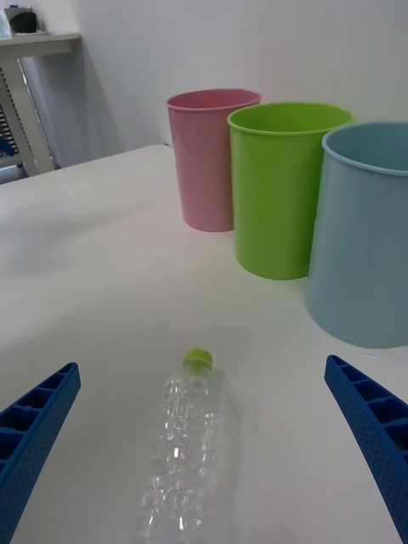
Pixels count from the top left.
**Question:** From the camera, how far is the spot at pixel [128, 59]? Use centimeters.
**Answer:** The camera is 109.9cm from the spot at pixel [128, 59].

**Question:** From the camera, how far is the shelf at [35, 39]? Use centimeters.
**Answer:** The camera is 139.8cm from the shelf at [35, 39].

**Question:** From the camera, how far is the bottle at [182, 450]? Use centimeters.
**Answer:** The camera is 27.4cm from the bottle at [182, 450].

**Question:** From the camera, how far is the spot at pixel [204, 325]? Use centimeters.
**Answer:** The camera is 45.4cm from the spot at pixel [204, 325].

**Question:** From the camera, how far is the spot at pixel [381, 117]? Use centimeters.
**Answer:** The camera is 49.8cm from the spot at pixel [381, 117].

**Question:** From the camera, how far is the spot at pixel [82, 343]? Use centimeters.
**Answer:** The camera is 44.3cm from the spot at pixel [82, 343].

